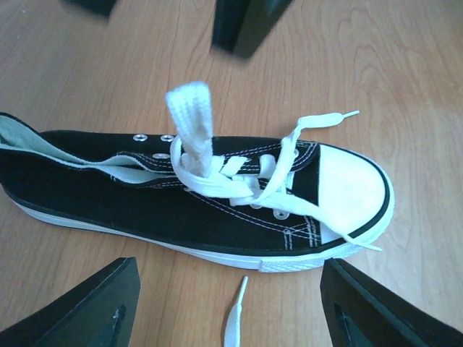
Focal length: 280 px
left or right the shoe: Right.
